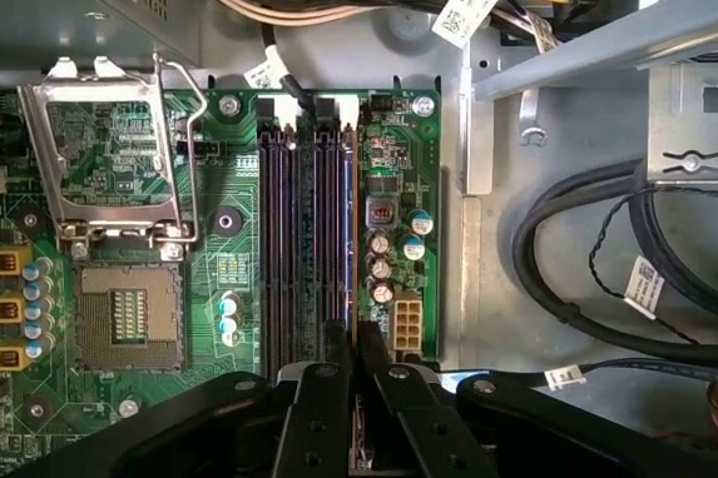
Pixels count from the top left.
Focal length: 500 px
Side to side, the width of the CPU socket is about 3.9 centimetres.
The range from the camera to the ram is 17.4 centimetres.
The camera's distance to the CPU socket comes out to 18.8 centimetres.
